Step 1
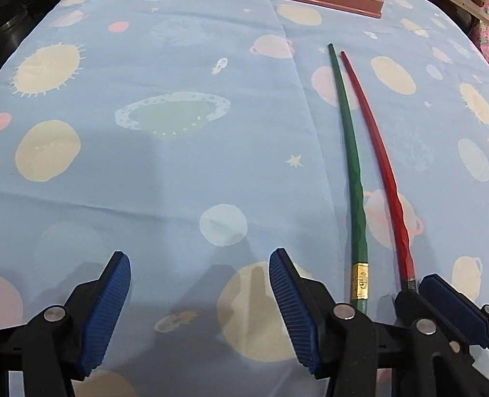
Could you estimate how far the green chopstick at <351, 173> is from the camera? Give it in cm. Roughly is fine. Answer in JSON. {"value_cm": 18}
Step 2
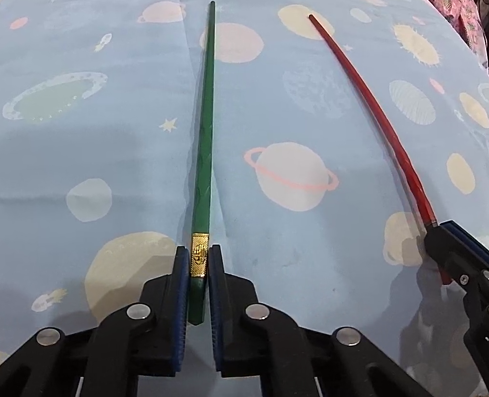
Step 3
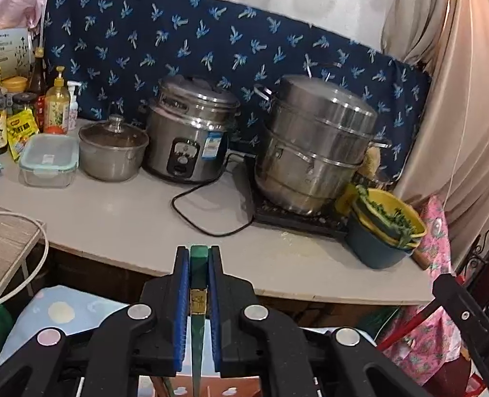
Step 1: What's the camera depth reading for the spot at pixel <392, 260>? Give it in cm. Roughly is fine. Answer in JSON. {"value_cm": 16}
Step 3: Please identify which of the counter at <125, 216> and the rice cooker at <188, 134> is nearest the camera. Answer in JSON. {"value": "counter"}
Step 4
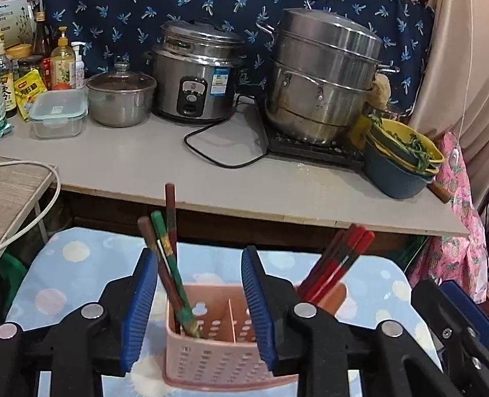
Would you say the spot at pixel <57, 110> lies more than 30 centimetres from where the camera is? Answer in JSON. {"value": true}
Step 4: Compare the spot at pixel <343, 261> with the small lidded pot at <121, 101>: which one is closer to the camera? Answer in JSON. {"value": "spot at pixel <343, 261>"}
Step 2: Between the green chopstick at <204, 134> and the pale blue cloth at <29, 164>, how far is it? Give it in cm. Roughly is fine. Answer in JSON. {"value_cm": 10}
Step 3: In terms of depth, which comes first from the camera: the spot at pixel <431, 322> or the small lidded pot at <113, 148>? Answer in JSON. {"value": "small lidded pot at <113, 148>"}
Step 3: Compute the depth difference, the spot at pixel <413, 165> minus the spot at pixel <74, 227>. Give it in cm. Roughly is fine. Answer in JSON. {"value_cm": 46}
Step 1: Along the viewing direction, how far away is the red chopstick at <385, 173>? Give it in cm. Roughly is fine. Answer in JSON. {"value_cm": 18}
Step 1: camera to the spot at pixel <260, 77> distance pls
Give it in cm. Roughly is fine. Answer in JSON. {"value_cm": 21}
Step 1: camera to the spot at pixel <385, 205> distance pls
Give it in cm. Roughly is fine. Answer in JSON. {"value_cm": 17}
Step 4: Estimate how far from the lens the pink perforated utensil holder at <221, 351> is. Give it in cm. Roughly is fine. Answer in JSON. {"value_cm": 24}
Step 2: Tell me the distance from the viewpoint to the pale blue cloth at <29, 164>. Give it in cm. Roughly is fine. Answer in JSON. {"value_cm": 13}
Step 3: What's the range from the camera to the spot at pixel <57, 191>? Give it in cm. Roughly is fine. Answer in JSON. {"value_cm": 59}
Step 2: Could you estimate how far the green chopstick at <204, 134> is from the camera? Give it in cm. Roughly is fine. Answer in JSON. {"value_cm": 16}
